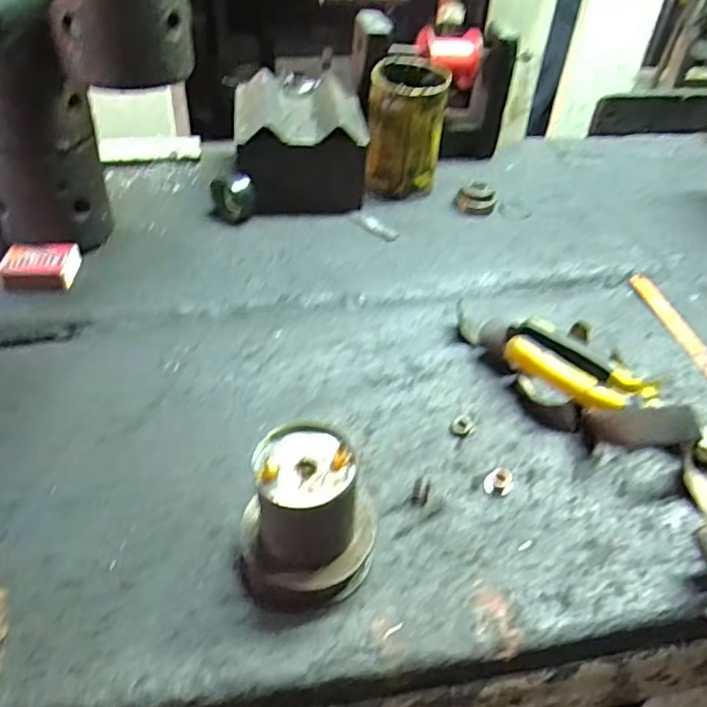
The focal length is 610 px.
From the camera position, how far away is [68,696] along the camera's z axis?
0.28m

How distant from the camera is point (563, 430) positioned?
41.9 centimetres

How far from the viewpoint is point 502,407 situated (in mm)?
434

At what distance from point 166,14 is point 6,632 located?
0.38 meters

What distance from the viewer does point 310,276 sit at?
1.721 feet

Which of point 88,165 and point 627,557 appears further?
point 88,165

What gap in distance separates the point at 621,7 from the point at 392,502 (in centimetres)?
75.8

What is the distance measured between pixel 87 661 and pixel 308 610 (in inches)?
4.27

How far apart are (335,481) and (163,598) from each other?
11.7 cm

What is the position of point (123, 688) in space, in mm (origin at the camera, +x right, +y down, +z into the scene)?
(-108, 157, 287)

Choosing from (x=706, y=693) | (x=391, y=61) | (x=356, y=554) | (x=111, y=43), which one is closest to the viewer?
(x=356, y=554)

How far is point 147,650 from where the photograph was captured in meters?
0.30

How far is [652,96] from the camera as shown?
0.77m

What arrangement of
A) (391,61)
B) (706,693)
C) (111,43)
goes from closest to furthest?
(111,43) → (706,693) → (391,61)

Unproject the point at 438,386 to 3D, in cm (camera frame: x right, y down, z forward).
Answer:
(6.2, 2.4, 44.6)

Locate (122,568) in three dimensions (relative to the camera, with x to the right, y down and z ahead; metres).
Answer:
(-0.126, 0.118, 0.335)

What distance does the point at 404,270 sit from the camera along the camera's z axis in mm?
541

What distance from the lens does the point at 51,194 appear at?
0.49 m

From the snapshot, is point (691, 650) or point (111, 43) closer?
point (691, 650)

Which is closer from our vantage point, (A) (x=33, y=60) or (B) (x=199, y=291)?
(A) (x=33, y=60)

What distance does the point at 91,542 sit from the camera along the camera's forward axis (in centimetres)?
34.7

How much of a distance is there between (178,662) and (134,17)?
37.7 cm

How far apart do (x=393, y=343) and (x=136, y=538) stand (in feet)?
0.75
